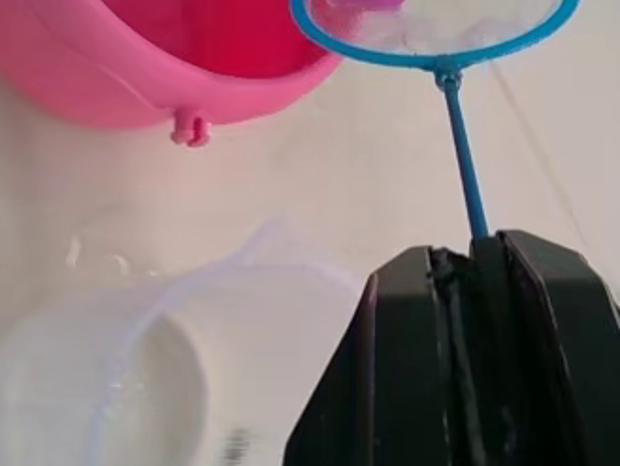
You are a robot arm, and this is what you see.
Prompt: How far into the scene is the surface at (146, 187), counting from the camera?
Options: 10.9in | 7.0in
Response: 10.9in

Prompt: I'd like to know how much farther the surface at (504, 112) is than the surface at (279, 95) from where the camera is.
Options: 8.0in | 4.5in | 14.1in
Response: 8.0in

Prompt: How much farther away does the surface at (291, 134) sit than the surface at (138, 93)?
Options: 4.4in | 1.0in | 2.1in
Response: 4.4in

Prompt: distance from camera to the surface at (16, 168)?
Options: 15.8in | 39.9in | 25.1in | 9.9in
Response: 9.9in

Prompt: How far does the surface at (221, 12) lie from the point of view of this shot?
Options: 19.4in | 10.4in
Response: 10.4in

